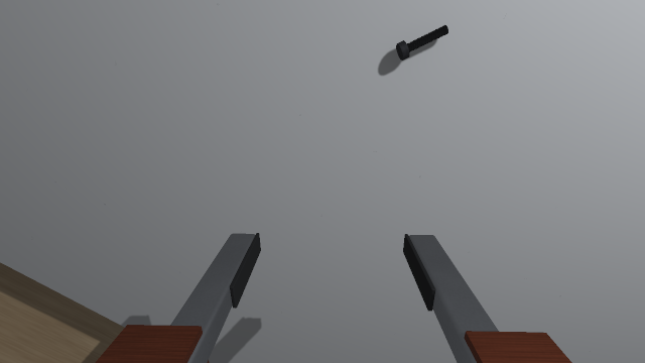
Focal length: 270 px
Q: How far must I translate sideways so my jaws align with the bolt, in centimetres? Answer in JSON. Count right as positive.
A: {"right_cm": 5.7}
Q: The bolt: how far above or below the gripper axis, as the wrist camera sees it, in centimetres? Answer in JSON. Positive means down.
A: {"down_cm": -10.4}
Q: In the wrist camera, up or down from the end effector centerline, how far is point x=528, y=74, in centimetres? Answer in JSON. Count down as positive.
A: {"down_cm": -8.5}
Q: What's the spacing between the jaw tips and point x=562, y=176, in centimetres? Answer in JSON.
A: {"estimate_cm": 20.6}
Q: Distance the end effector must still advance to draw level with the bolt, in centimetres? Answer in JSON.
A: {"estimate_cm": 7.8}
Q: What's the horizontal offset of point x=360, y=17 from the tool tip in this view, in centimetres? Answer in JSON. Use signs: + is right.
A: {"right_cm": 1.8}
